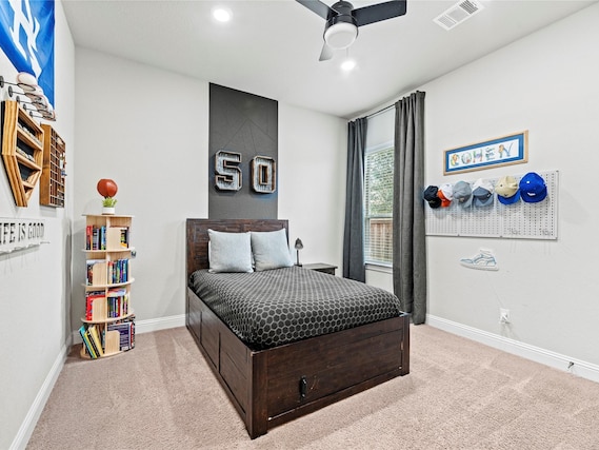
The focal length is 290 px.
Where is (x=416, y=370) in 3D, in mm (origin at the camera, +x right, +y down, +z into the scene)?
(916, 1146, 2305)

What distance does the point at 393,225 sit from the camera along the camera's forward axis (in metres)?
3.79

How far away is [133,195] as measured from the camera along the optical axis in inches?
116

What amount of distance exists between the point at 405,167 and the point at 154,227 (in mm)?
3021

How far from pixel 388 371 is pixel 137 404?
172 centimetres

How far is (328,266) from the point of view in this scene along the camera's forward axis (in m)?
3.98

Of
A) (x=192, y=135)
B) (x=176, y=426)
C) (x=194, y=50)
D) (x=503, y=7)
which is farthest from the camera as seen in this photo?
(x=192, y=135)

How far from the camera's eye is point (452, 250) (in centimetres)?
321

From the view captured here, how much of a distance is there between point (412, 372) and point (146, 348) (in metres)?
2.31

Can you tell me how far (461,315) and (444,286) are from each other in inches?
13.2

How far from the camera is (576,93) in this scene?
2.38 m

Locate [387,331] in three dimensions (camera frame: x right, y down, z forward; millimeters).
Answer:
(634, 768, 2102)

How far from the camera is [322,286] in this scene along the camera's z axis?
7.66 feet

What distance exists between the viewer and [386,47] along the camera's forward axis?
9.05 feet

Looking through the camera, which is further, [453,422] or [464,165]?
[464,165]

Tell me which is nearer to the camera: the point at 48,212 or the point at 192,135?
the point at 48,212

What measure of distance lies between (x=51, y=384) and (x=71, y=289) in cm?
99

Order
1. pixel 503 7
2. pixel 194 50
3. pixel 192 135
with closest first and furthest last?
pixel 503 7 < pixel 194 50 < pixel 192 135

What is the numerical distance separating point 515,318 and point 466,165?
60.1 inches

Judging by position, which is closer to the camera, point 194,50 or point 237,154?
point 194,50

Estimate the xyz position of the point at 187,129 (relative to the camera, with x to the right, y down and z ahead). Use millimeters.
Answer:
(-1301, -1113, 3261)

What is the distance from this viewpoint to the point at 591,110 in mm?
2313

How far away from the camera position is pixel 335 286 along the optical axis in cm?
232
